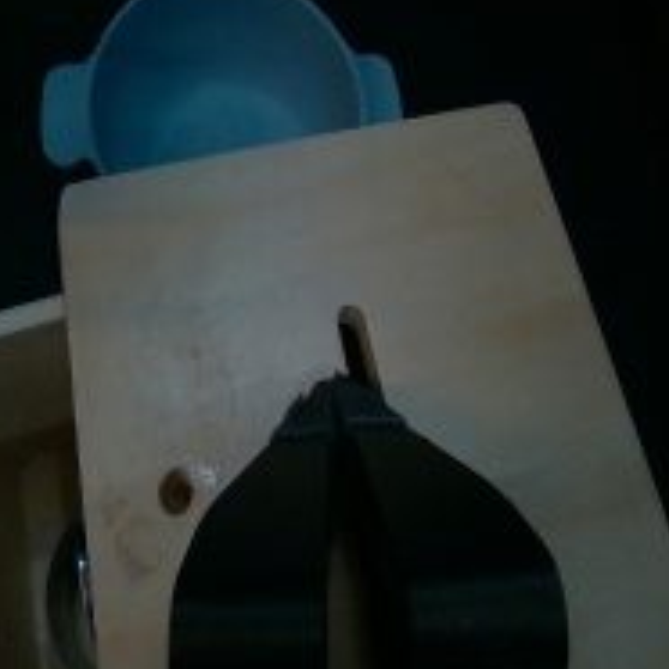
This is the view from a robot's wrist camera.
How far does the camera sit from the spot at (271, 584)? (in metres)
about 0.073m
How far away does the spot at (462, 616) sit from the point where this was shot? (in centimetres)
about 7.1cm
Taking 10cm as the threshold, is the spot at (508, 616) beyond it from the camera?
no
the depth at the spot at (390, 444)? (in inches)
about 4.3in
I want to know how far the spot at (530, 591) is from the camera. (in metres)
about 0.073m
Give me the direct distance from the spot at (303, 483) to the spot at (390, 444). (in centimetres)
about 2.1cm
